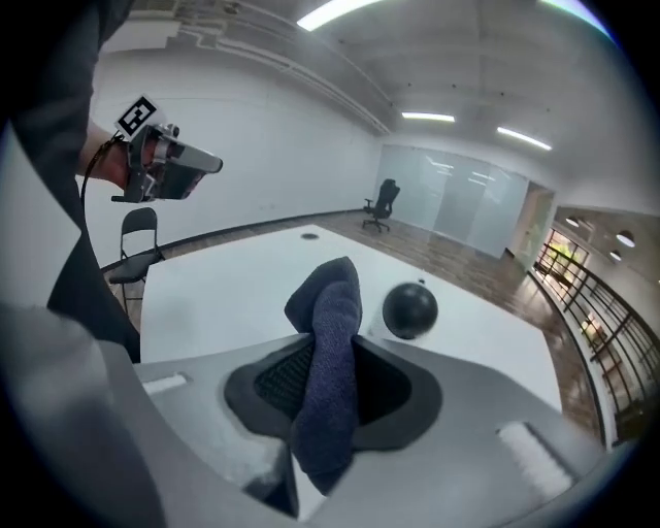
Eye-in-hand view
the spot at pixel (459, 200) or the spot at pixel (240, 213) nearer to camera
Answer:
spot at pixel (240, 213)
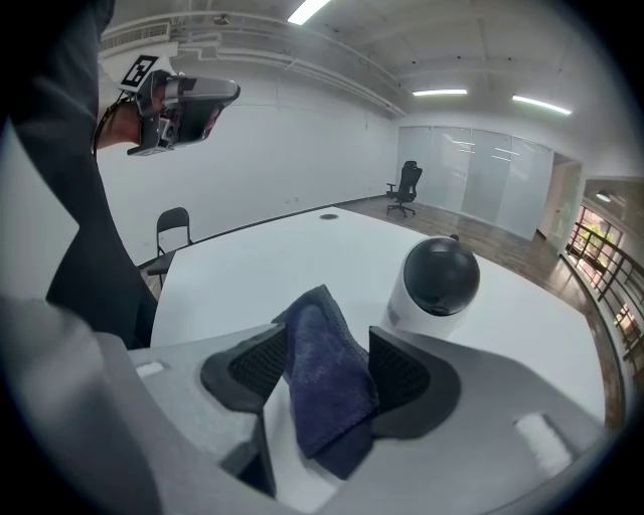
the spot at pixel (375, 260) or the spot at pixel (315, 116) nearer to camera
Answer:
spot at pixel (375, 260)
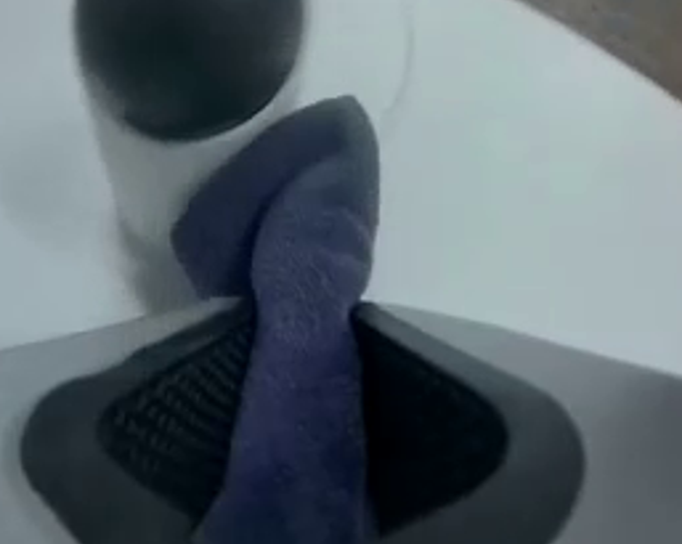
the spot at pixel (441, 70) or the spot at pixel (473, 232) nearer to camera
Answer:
spot at pixel (473, 232)
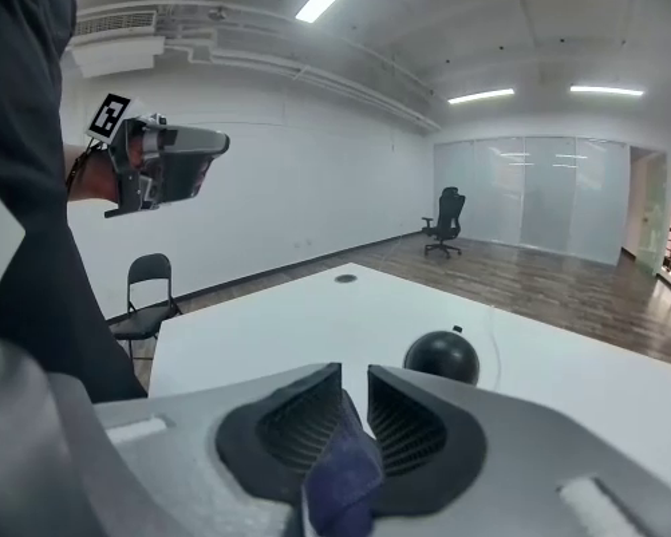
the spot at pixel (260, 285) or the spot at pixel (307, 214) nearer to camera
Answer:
spot at pixel (260, 285)
